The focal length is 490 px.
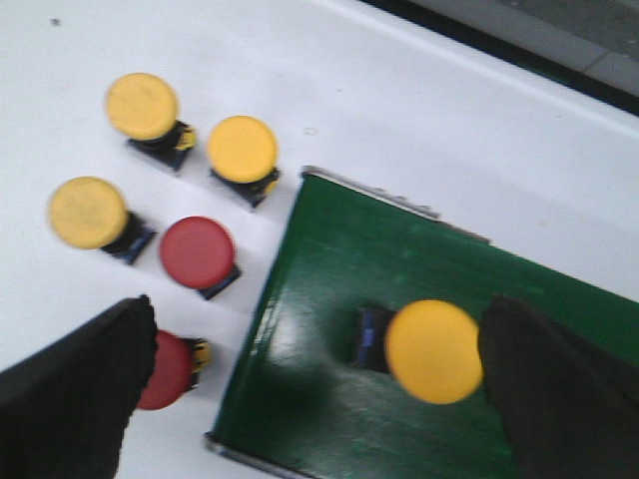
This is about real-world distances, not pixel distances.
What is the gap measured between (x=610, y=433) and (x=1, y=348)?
12.93 inches

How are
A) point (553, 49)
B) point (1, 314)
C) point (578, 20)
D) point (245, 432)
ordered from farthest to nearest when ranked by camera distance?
1. point (553, 49)
2. point (578, 20)
3. point (1, 314)
4. point (245, 432)

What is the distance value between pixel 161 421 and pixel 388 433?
5.53 inches

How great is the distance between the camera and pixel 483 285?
0.273 m

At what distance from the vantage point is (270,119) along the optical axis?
0.349 meters

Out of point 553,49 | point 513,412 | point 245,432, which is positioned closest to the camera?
point 513,412

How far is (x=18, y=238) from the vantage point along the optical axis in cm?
31.0

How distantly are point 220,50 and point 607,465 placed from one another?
1.130 ft

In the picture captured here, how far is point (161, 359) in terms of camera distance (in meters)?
0.236

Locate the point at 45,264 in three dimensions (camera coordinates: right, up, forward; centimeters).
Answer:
(-17.2, -3.0, 30.9)

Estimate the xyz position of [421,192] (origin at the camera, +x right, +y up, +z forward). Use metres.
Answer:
(0.073, 0.018, 0.354)

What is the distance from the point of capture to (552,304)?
27.6 cm

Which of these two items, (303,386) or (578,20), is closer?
(303,386)

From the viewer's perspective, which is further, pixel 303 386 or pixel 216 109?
pixel 216 109

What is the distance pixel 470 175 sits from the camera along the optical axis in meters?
0.362

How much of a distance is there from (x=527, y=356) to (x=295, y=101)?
29.1cm

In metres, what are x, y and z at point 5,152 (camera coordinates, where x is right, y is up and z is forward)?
(-0.204, 0.042, 0.320)

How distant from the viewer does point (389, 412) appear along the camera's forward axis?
252 mm

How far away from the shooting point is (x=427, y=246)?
27.3cm

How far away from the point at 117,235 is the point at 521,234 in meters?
0.272

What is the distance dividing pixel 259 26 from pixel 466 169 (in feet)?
0.611

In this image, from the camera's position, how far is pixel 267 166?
26.4 cm

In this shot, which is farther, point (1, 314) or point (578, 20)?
point (578, 20)
